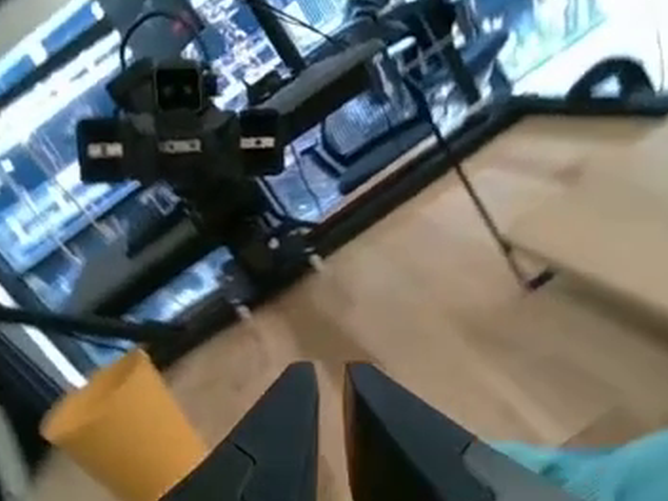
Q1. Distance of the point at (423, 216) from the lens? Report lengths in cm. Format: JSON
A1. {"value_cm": 71.5}

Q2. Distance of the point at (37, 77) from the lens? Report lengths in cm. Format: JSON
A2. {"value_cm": 360.0}

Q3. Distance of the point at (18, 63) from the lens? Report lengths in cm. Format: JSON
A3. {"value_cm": 356.3}

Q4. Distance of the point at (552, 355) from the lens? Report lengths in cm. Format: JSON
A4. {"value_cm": 38.9}

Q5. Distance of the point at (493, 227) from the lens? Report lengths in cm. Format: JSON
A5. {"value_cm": 58.6}

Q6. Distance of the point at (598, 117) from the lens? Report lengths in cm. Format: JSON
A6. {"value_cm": 66.8}

